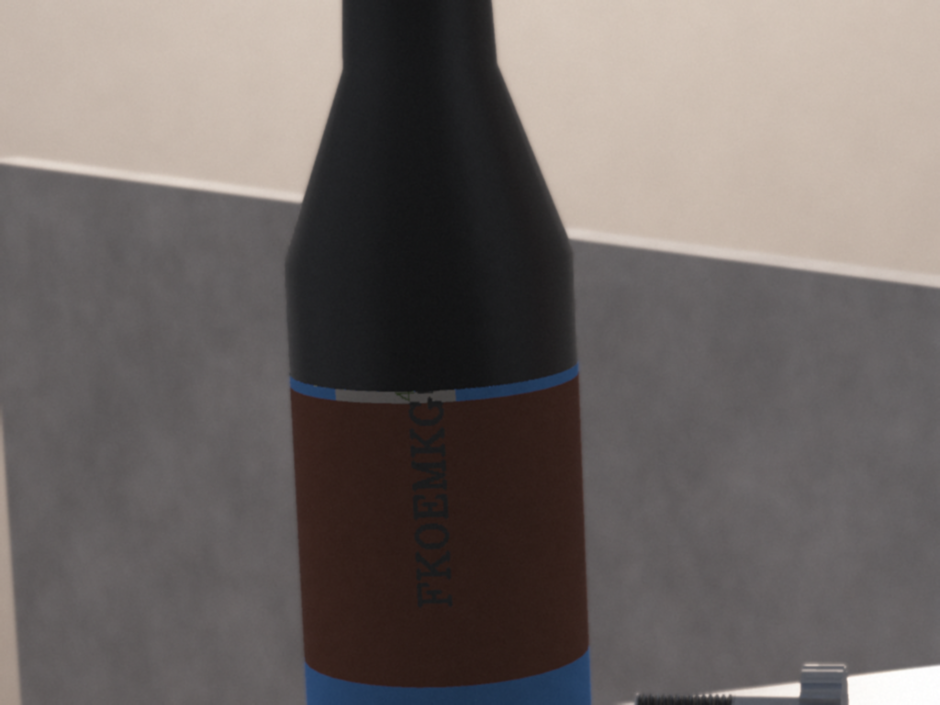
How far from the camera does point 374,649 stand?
65.6 centimetres

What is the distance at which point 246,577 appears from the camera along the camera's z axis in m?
1.57

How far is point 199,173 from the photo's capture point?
138.97 inches

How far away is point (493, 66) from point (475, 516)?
9.1 cm

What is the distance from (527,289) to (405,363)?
0.094 ft

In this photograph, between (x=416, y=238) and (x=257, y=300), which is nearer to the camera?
(x=416, y=238)

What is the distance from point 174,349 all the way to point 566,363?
95.6cm

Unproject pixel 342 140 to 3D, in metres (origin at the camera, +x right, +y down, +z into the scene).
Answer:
(-0.026, -0.043, 0.653)

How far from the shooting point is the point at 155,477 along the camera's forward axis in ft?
5.37

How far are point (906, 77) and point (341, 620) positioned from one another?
10.017ft

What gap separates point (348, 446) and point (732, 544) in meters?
0.63

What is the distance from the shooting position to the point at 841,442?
3.947ft

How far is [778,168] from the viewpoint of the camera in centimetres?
363.9

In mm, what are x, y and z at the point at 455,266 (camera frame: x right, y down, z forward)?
(-3, -17, 641)

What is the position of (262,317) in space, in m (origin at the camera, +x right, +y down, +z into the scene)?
(-0.098, -0.017, 1.530)

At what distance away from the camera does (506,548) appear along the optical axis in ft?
2.14

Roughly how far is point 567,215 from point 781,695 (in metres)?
2.84

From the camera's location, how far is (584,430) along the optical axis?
4.374ft

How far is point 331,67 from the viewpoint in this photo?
11.602 ft

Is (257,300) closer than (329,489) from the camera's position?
No
